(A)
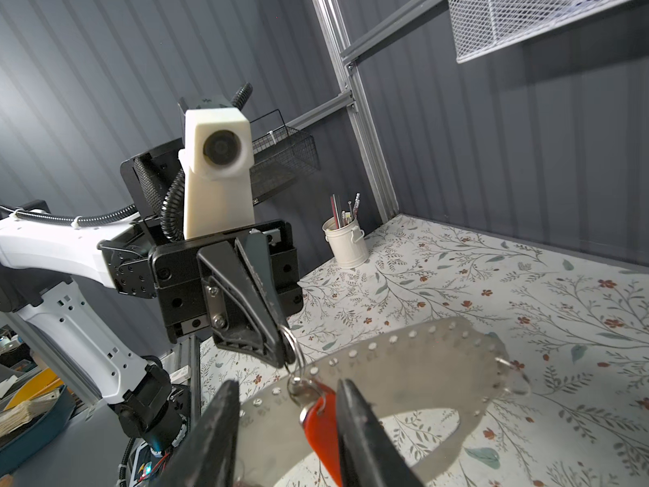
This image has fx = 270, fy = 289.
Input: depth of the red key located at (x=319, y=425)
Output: About 10.5 cm from the camera.
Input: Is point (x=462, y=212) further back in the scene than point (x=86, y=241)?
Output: Yes.
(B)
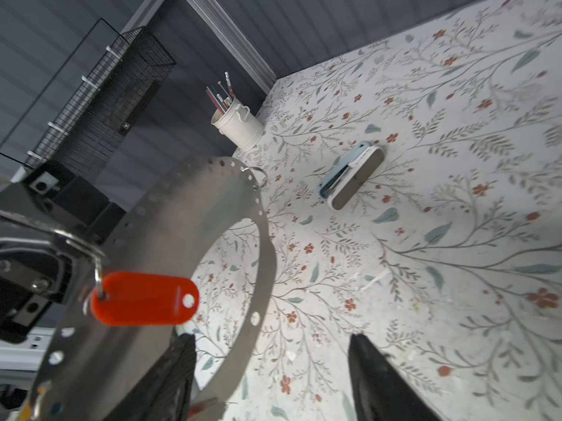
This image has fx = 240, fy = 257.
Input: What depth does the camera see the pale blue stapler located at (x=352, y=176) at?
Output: Approximately 35.2 cm.
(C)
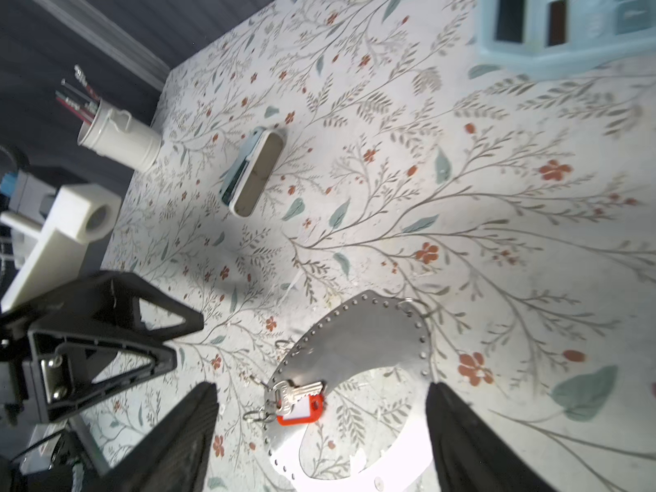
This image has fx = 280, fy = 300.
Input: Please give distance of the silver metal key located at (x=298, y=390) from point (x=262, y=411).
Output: Around 4.7 cm, point to point.
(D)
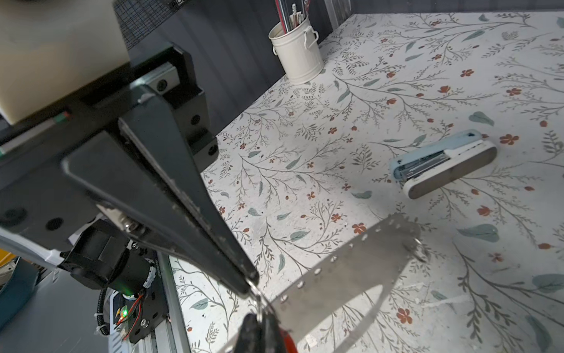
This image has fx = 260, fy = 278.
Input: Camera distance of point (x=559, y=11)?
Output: Depth: 41.9 cm.
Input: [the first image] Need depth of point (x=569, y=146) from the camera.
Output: Roughly 48.6 cm from the viewpoint.
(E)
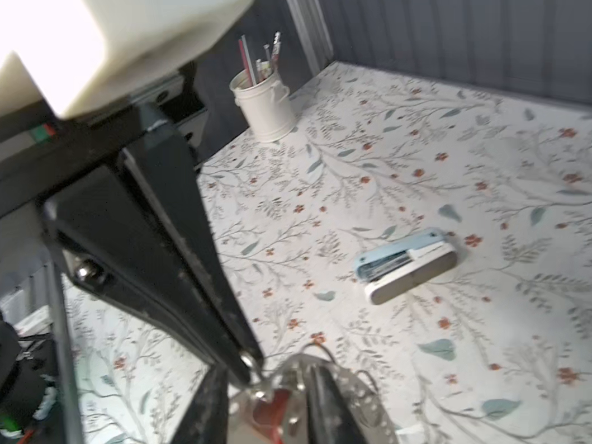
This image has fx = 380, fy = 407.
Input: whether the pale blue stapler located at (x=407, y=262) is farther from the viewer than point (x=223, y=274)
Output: Yes.
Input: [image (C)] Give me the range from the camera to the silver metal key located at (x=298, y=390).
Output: Roughly 23.9 cm.
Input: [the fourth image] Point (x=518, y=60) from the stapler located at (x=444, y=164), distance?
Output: Roughly 21.8 cm in a straight line.
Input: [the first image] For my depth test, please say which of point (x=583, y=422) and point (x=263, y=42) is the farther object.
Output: It's point (x=263, y=42).
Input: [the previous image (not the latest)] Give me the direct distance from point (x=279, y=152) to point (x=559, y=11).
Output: 46.3 cm
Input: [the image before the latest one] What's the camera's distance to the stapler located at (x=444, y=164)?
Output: Looks like 31.7 cm.
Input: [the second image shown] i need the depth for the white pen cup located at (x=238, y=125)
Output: Roughly 64.2 cm from the viewpoint.
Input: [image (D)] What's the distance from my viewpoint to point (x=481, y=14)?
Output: The depth is 49.5 cm.
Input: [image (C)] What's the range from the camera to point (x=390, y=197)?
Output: Estimated at 23.8 cm.
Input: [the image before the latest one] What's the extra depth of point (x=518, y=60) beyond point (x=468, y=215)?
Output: Looks like 9.7 cm.
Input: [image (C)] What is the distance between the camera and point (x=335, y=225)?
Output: The camera is 26.3 cm from point (x=335, y=225).
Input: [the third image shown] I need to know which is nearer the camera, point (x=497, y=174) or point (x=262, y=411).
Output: Should be point (x=497, y=174).
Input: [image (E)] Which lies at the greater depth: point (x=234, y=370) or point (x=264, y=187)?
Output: Point (x=264, y=187) sits farther back.
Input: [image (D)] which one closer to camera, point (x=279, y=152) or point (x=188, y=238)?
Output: I'd say point (x=188, y=238).
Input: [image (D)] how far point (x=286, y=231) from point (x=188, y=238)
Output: The distance is about 30.7 cm.
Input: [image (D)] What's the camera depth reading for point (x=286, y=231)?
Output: 39.1 cm from the camera.
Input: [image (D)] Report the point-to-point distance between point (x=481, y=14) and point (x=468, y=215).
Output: About 39.6 cm apart.
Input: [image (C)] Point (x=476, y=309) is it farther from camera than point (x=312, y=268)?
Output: No.
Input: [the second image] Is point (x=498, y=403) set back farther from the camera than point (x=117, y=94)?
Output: No.
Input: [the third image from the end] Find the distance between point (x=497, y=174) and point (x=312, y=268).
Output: That's roughly 16.6 cm.
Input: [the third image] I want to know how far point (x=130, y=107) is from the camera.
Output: Estimated at 68.3 cm.
